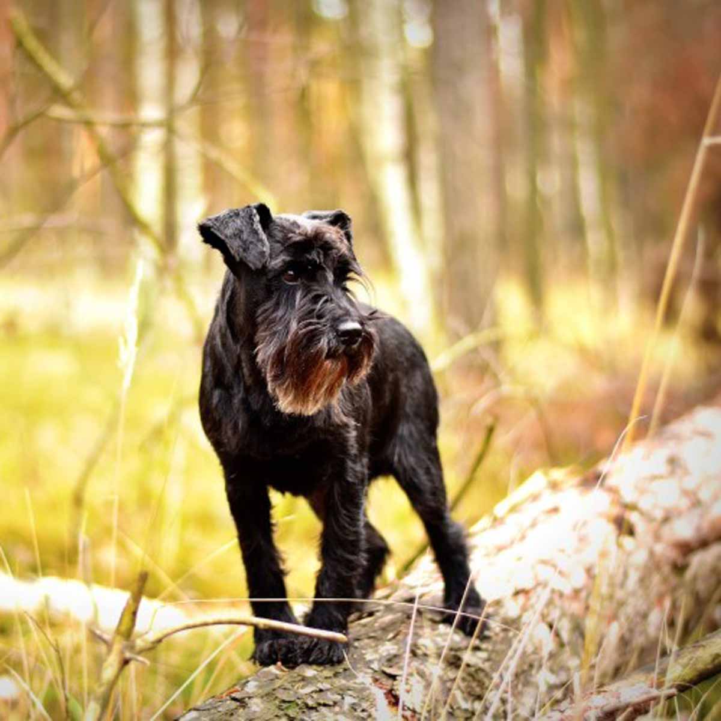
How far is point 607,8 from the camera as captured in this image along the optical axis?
21.6 meters

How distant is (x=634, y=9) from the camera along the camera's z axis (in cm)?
1747

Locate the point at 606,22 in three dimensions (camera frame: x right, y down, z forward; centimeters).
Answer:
(570, -783, 2067)

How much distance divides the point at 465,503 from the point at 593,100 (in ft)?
48.2

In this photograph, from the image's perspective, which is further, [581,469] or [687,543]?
[581,469]

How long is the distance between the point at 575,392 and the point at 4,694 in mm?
6633

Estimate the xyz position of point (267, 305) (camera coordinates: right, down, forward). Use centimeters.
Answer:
(-30, -18, 285)

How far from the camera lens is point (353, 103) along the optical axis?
12484 mm

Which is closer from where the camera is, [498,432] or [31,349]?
[498,432]

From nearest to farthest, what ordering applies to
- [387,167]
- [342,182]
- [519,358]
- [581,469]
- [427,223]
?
[519,358] → [581,469] → [387,167] → [427,223] → [342,182]

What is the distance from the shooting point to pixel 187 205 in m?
12.3

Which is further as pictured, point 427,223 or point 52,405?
point 427,223

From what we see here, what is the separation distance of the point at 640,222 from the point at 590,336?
12.1 metres

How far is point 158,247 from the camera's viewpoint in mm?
4543

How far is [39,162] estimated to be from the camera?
99.1 feet

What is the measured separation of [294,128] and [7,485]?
20.1 m

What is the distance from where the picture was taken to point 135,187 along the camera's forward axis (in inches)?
481

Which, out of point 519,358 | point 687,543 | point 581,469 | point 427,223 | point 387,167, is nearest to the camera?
point 687,543

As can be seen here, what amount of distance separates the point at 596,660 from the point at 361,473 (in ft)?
3.16

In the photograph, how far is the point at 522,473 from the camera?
6461 mm

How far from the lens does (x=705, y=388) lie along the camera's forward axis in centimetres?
767

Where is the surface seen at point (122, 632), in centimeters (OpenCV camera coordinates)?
(-53, 61, 200)

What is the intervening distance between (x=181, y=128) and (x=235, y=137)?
61.2ft
